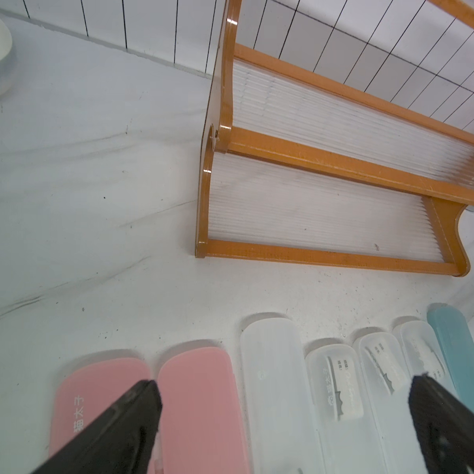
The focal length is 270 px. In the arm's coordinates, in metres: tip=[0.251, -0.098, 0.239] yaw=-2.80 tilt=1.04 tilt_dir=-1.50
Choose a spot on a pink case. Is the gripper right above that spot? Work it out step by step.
Pink case: at (204, 446)
Spot straight below the gripper: (188, 395)
Gap right in the image ≈ 0.022 m
Gap up in the image ≈ -0.041 m
Image right, in the arm's axes = (cos(yaw), sin(yaw)) = (cos(-2.80), sin(-2.80)) = (-0.942, -0.335)
Image up, in the arm's axes = (-sin(yaw), cos(yaw)) = (0.335, -0.942)
Move = gap right × image right + gap up × image up = 0.022 × (-0.942, -0.335) + (-0.041) × (0.335, -0.942) = (-0.034, 0.031) m
New position = tip + move = (0.251, -0.098) + (-0.034, 0.031) = (0.217, -0.067) m
Length of the move = √((-0.034)² + 0.031²) = 0.046 m
Lined up (within 0.02 m)? 0.046 ≥ 0.02, so no
